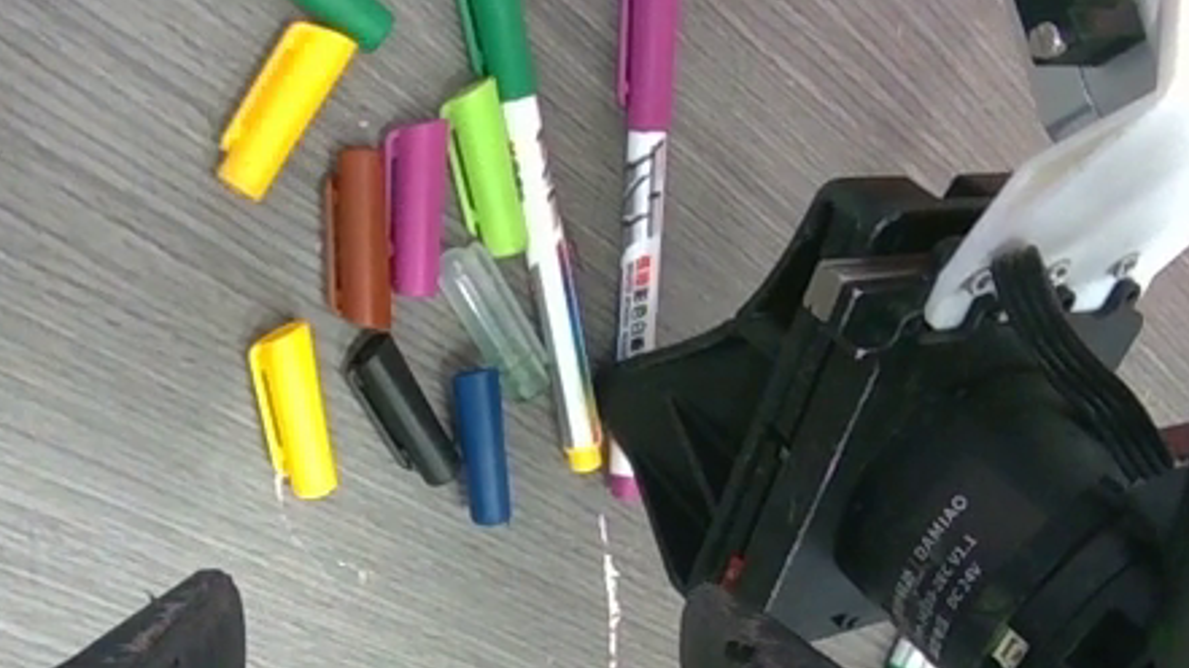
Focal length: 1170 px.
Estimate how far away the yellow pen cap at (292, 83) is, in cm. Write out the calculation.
Actual span ≈ 4.0 cm
Edges: (228, 185), (328, 28)
Span in pixels = sqrt((328 - 228)^2 + (185 - 28)^2) = 186 px
Depth = focal length * actual span / span in pixels = 1170 * 4.0 / 186 = 25.2 cm
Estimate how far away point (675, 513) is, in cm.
28.3
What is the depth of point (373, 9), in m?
0.256
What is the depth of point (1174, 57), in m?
0.165
